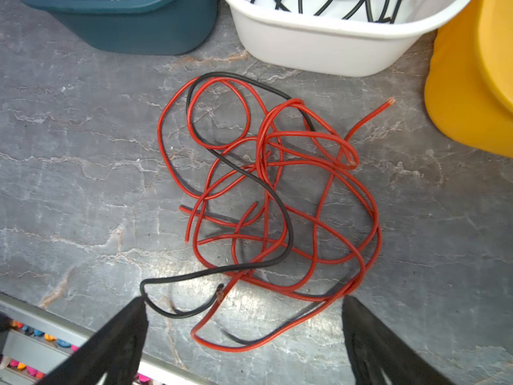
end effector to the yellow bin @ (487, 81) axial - 6.2 cm
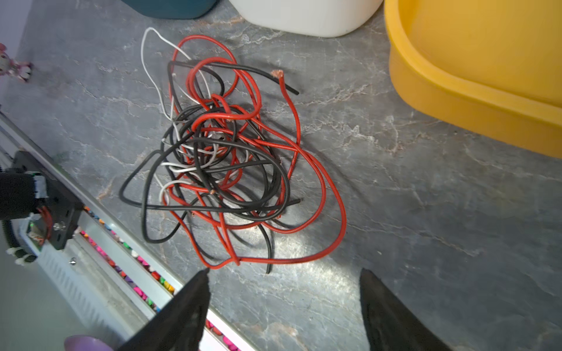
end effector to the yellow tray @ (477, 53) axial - 9.1 cm
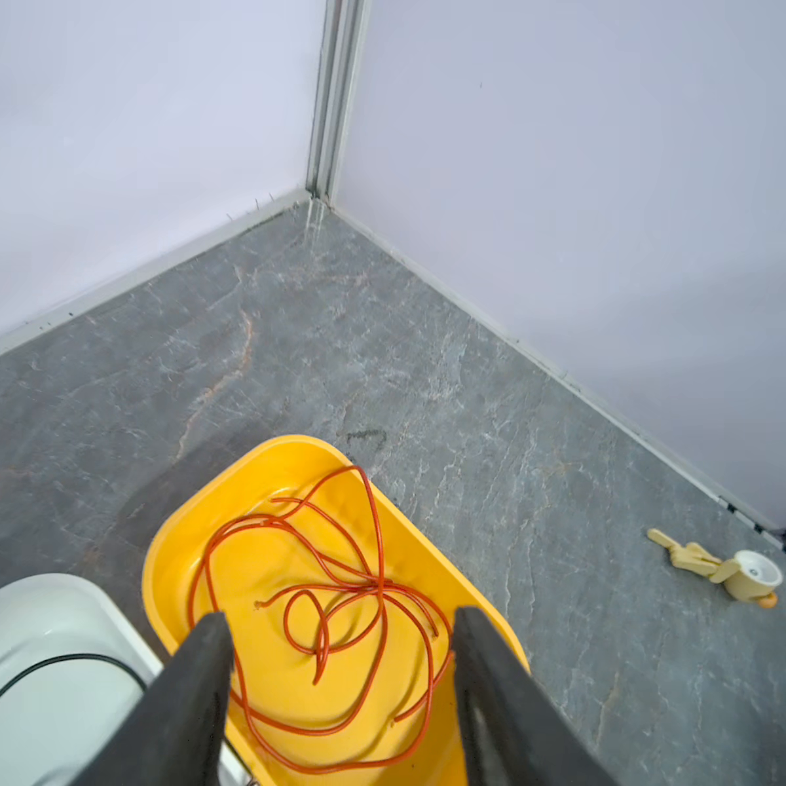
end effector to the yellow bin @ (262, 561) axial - 19.5 cm
